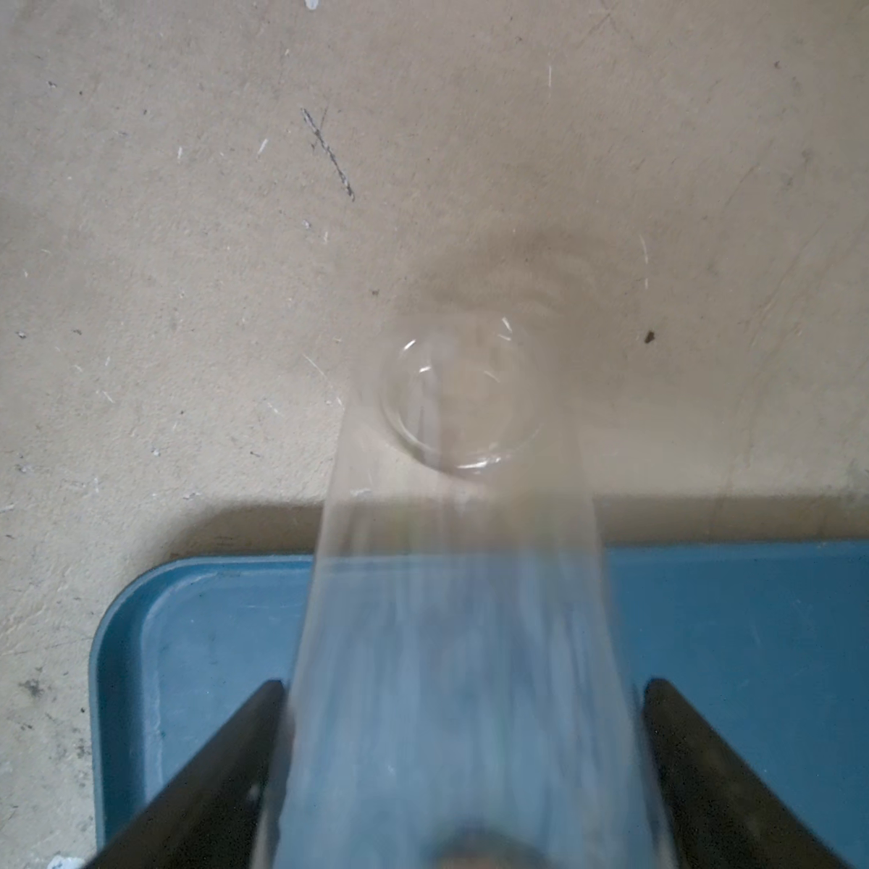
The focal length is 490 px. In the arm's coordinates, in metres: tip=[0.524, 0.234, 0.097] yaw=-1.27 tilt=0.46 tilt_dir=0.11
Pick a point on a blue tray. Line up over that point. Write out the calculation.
Blue tray: pixel (820, 644)
Spot straight below the gripper: (444, 583)
Gap right in the picture ≈ 0.142 m
Gap up in the picture ≈ -0.023 m
Picture right, in the arm's axes = (cos(yaw), sin(yaw)) = (cos(-1.27), sin(-1.27)) = (0.296, -0.955)
Picture up, in the arm's axes = (-sin(yaw), cos(yaw)) = (0.955, 0.296)
Move = gap right × picture right + gap up × picture up = 0.142 × (0.296, -0.955) + (-0.023) × (0.955, 0.296) = (0.020, -0.142) m
Goal = tip + move = (0.524, 0.234) + (0.020, -0.142) = (0.544, 0.092) m
Length of the move = √(0.020² + (-0.142)²) = 0.143 m
Lined up before the move (within 0.02 m)? 0.143 ≥ 0.02, so no
